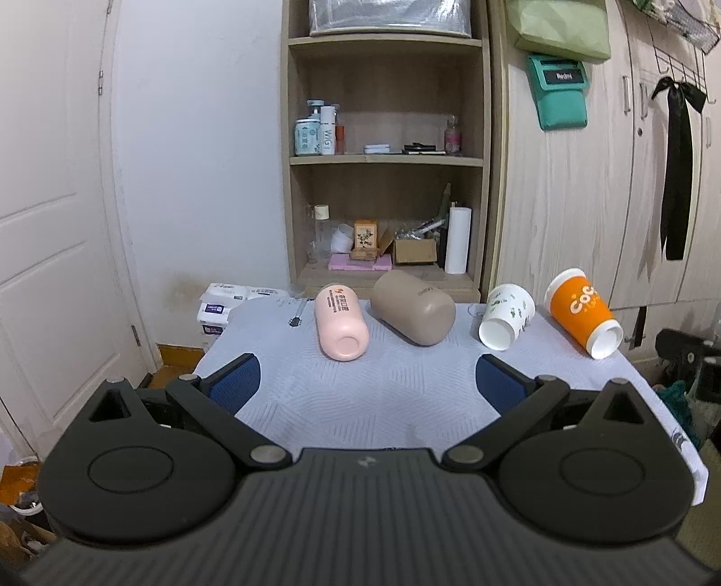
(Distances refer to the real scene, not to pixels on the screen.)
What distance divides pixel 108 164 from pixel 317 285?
107.1cm

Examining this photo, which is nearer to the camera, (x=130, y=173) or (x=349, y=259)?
(x=349, y=259)

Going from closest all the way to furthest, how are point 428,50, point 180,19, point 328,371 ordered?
point 328,371 → point 428,50 → point 180,19

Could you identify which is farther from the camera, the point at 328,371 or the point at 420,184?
the point at 420,184

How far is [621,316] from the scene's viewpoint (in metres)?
0.796

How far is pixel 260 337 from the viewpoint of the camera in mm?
458

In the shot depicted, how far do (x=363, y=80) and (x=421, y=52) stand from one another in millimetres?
233

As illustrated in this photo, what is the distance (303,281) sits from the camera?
0.882 metres

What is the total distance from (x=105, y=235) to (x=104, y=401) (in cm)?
142.7

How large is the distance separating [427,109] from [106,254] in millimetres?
1343

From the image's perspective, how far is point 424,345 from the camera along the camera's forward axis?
434 millimetres

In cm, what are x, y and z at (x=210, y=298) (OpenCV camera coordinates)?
(-50.0, 6.3, 101.2)

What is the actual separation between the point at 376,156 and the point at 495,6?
49.3 centimetres

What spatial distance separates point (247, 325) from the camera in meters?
0.486

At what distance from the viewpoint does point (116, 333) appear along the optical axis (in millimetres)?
1163

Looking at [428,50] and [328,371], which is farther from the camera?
[428,50]

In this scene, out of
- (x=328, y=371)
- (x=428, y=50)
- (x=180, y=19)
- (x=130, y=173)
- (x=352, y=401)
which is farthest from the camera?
(x=130, y=173)

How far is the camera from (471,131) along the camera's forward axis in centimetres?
80.5

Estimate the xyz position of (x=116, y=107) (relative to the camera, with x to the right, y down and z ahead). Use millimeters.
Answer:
(-1044, -723, 987)

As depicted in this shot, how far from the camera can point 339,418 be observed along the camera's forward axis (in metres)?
0.319

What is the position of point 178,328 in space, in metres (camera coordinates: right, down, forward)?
(-0.862, 0.231, 1.384)

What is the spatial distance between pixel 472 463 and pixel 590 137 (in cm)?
85.8

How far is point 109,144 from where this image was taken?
101.2 centimetres
